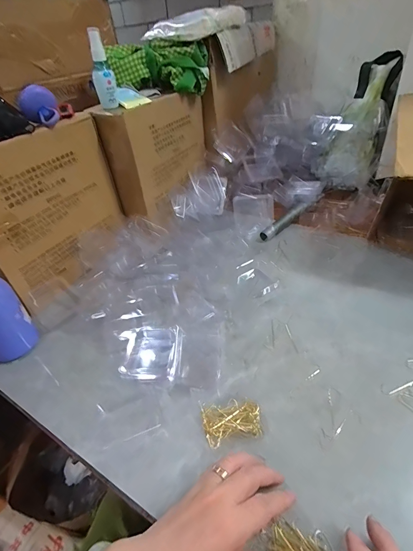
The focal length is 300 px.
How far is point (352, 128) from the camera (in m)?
0.71
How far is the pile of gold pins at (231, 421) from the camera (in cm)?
36.2
